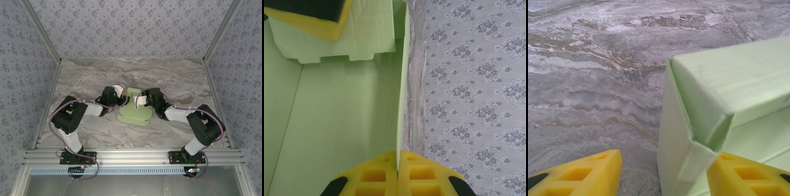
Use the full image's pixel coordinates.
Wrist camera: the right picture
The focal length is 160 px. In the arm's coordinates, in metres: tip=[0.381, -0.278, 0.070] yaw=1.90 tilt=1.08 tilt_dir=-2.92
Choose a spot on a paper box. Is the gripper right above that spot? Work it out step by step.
Paper box: pixel (699, 122)
Spot straight below the gripper: (663, 158)
Error right in the image ≈ 0.003 m
Error up in the image ≈ -0.002 m
Image right, in the arm's axes = (cos(yaw), sin(yaw)) = (cos(1.90), sin(1.90)) = (-0.323, 0.946)
Image up, in the arm's axes = (-sin(yaw), cos(yaw)) = (-0.946, -0.323)
Move = error right × image right + error up × image up = 0.003 × (-0.323, 0.946) + (-0.002) × (-0.946, -0.323) = (0.001, 0.003) m
Goal = tip + move = (0.381, -0.278) + (0.001, 0.003) = (0.382, -0.275) m
Distance to move = √(0.001² + 0.003²) = 0.003 m
Lined up (within 0.02 m)? 0.003 < 0.02, so yes
